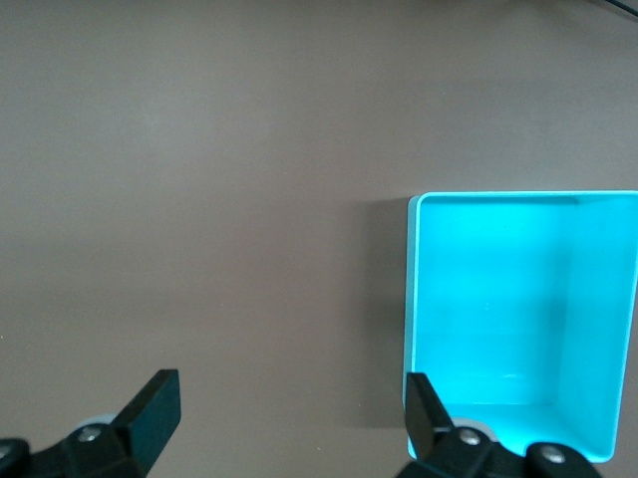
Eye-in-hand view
| point x=54, y=236 to point x=491, y=232 dist (centimeters) | 60.3 |
| the empty bin located at x=518, y=318 to point x=478, y=143 dist (centimeters) | 24.6 |
| point x=182, y=407 to point x=143, y=104 dist (centimeters) | 43.7 |
| point x=508, y=65 to point x=402, y=305 dist (centimeters) | 33.7 |
| point x=54, y=236 depth value (centimeters) | 53.6 |
| the empty bin located at x=518, y=318 z-depth (centimeters) | 53.2 |
| point x=182, y=407-point x=508, y=65 closer to camera | point x=508, y=65 |
| point x=478, y=143 z distance from camera (centimeters) | 49.4 |
